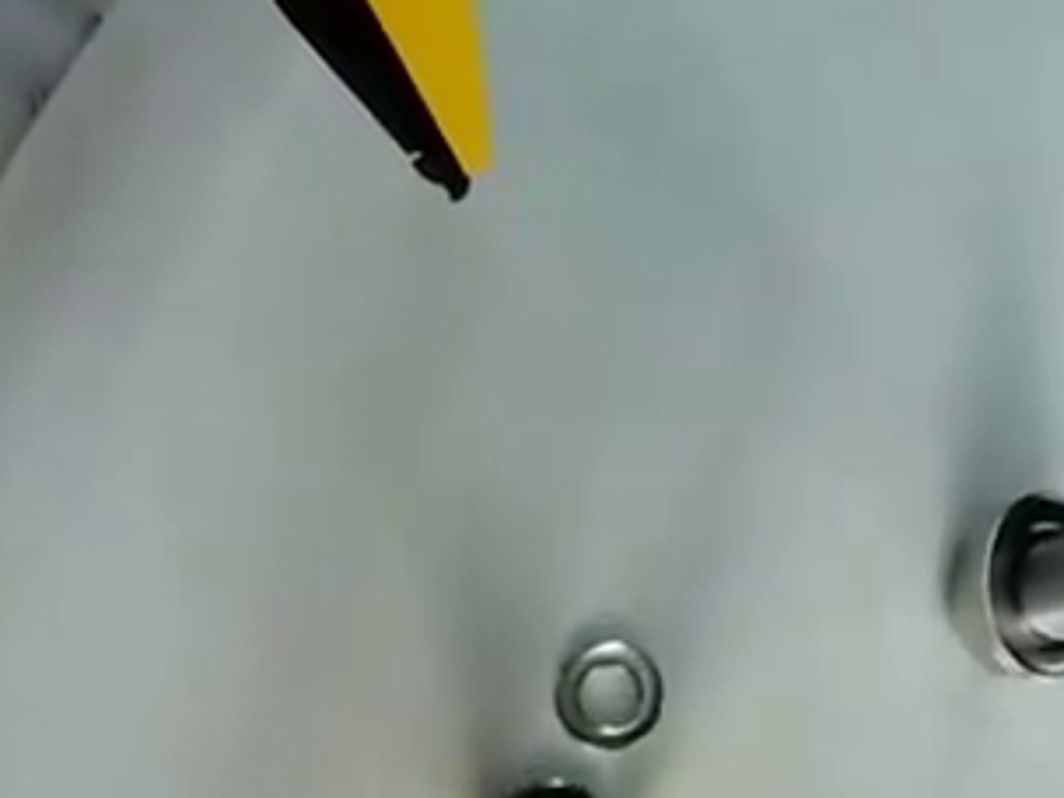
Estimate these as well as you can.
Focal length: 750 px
Q1. Give your best guess for how wide the small metal washer located at (607, 656) is. Reply in plain English.
A1. A grasp on the small metal washer located at (607, 656) requires a jaw opening of about 1.8 centimeters.

Q2. Please report the distance between the lens and the small metal washer located at (607, 656). Reply in plain English.
A2. The camera's distance to the small metal washer located at (607, 656) comes out to 12.7 centimeters.

